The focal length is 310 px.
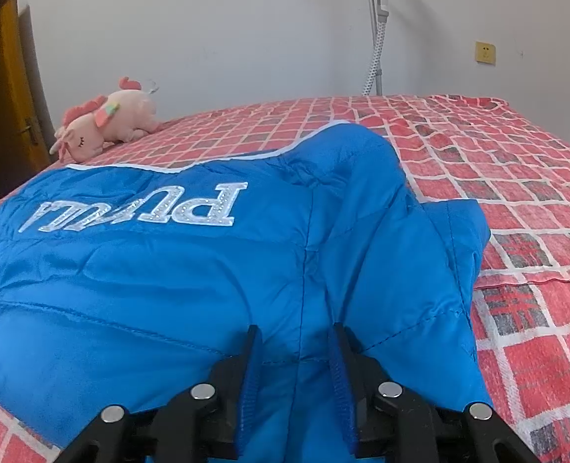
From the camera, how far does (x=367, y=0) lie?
2.895 feet

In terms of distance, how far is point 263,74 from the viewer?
1.14 metres

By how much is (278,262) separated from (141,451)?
10.2 cm

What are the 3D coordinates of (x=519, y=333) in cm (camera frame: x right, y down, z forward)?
(13.2, 5.5, 12.6)

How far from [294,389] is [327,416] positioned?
17mm

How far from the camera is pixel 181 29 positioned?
106.3 cm

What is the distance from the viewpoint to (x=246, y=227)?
0.16 m

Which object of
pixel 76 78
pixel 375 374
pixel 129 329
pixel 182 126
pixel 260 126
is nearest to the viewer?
pixel 375 374

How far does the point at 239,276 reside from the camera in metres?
0.14

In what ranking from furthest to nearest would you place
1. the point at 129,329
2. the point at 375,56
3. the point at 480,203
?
1. the point at 375,56
2. the point at 480,203
3. the point at 129,329

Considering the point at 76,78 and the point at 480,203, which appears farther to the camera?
the point at 76,78

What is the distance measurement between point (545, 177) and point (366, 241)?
0.32 m

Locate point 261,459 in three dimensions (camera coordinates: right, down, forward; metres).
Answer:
(-0.009, 0.076, 0.081)

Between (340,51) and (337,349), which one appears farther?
(340,51)

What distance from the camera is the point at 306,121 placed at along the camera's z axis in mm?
533

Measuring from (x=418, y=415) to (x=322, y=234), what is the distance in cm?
10.7

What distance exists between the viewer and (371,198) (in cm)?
15.9

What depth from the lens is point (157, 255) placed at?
0.14 m

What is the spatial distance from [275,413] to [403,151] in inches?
13.89

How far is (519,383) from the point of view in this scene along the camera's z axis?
0.10 meters

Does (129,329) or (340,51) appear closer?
(129,329)

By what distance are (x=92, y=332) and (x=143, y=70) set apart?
148.5 centimetres

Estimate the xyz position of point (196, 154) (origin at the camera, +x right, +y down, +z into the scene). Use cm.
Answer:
(-14.1, -12.3, 45.9)
